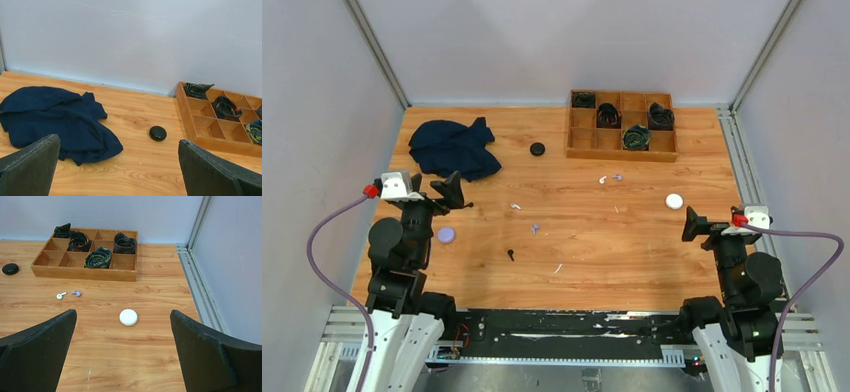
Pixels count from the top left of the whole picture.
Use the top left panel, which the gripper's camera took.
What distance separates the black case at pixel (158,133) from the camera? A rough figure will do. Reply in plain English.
57 cm, roughly.
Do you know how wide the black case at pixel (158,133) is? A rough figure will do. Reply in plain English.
About 5 cm, judging by the image.
